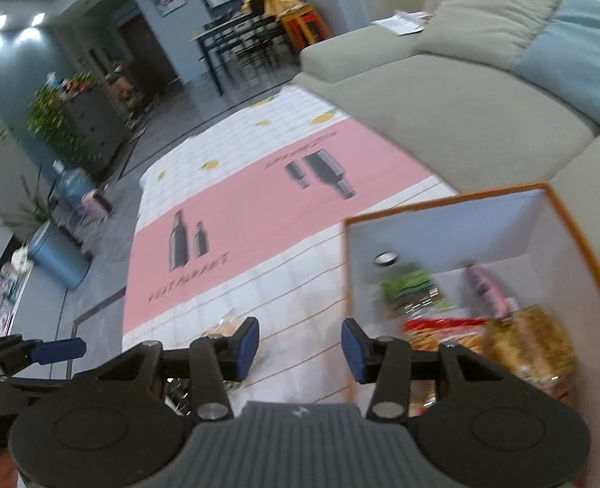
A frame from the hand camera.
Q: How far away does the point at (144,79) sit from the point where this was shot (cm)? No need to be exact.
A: 420 cm
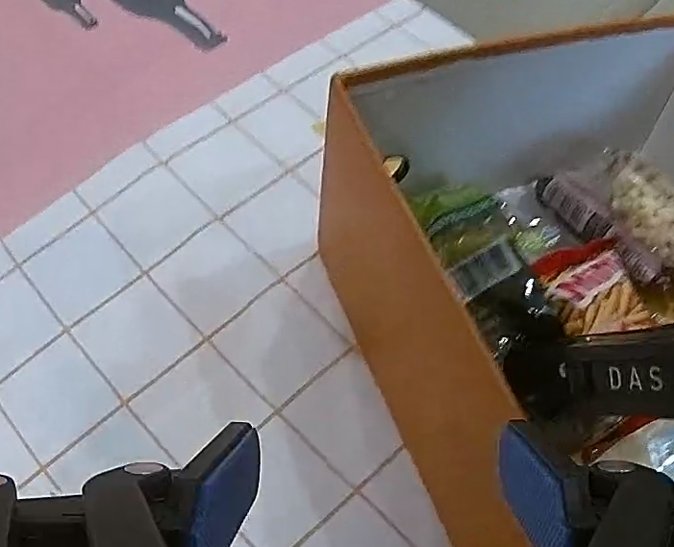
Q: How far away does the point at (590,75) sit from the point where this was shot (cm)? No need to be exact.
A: 32 cm
